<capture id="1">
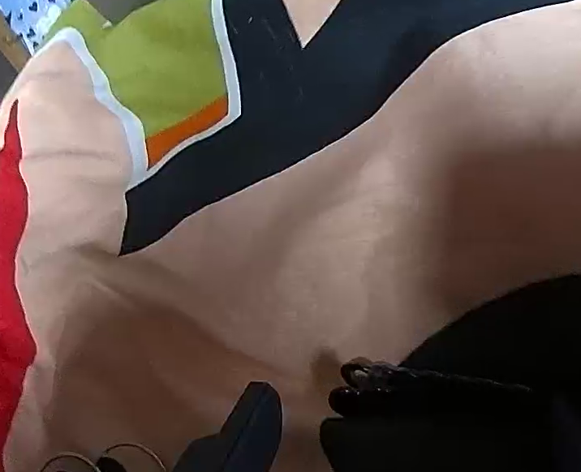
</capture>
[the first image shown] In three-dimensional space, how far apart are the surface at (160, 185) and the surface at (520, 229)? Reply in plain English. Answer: Around 164 mm.
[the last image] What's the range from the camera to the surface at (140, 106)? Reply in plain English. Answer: Maybe 247 mm.
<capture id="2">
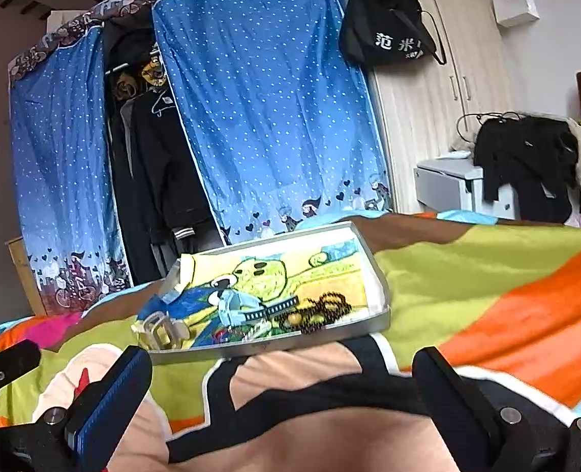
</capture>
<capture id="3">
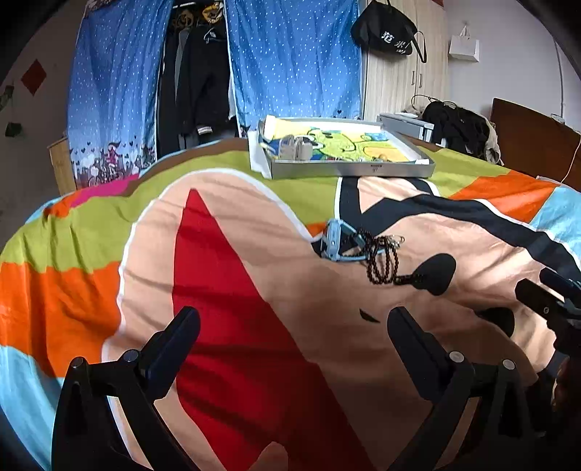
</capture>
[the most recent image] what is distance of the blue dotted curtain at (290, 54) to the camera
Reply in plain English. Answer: It's 790 mm away.
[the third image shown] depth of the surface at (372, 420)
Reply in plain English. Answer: Roughly 122 mm.
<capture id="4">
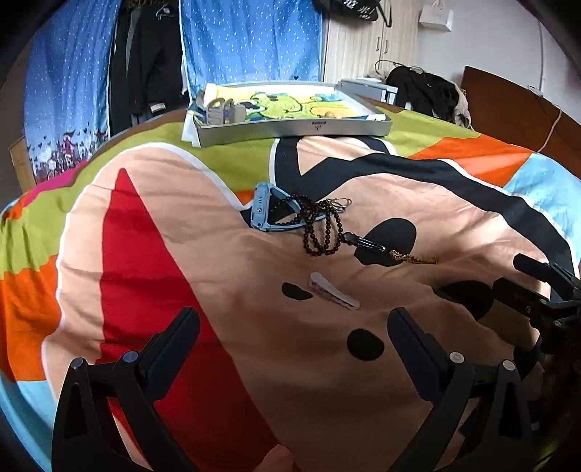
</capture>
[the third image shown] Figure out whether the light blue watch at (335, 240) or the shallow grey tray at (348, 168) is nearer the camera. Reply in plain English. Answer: It's the light blue watch.
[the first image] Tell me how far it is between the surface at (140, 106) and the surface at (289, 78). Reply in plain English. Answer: 95 mm or so.
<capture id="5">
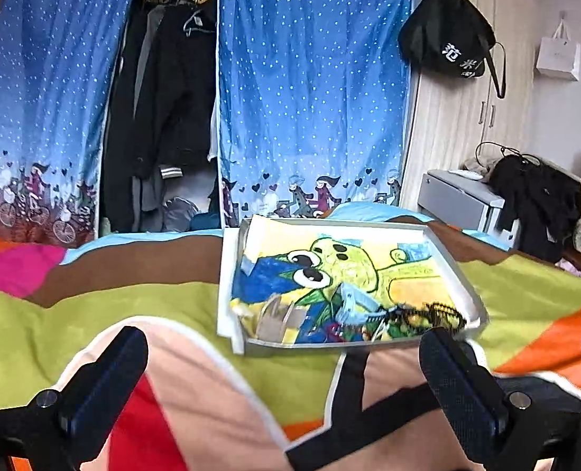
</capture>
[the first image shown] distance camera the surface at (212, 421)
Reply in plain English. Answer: The surface at (212, 421) sits about 151 mm away.
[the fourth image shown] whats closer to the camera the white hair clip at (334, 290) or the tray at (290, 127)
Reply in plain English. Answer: The nearer one is the white hair clip.
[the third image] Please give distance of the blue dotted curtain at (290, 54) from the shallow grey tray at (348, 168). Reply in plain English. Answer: Roughly 912 mm.
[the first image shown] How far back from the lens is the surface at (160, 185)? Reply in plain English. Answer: Roughly 223 mm from the viewpoint.
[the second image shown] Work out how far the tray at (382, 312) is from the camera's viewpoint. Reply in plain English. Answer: 356 mm from the camera.
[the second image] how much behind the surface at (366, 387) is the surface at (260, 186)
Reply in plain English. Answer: It's 823 mm farther away.
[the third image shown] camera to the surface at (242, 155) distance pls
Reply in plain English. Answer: Around 402 mm.
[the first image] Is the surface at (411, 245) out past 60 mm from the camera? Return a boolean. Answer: true
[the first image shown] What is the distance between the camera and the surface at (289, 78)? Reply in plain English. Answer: Roughly 193 mm.
